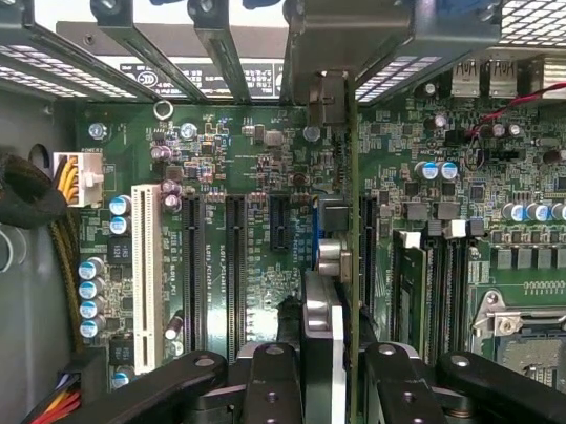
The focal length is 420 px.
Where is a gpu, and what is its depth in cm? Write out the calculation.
Position in the image: (328, 336)
Edge pixels: (300, 353), (343, 351)
Apparent size = √((343 − 300)² + (353 − 351)²) = 43 px
True size ≈ 1.2 cm
Depth = focal length × true size / apparent size = 420 × 1.2 / 43 = 11.7 cm
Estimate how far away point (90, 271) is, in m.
0.19
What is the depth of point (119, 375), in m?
0.19
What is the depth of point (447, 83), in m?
0.19
